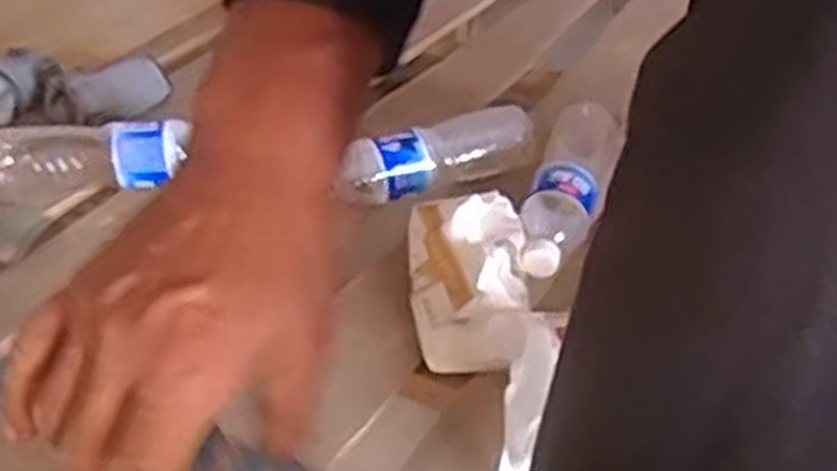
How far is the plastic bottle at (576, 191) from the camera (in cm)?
95.6
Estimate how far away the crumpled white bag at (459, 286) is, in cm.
84.7
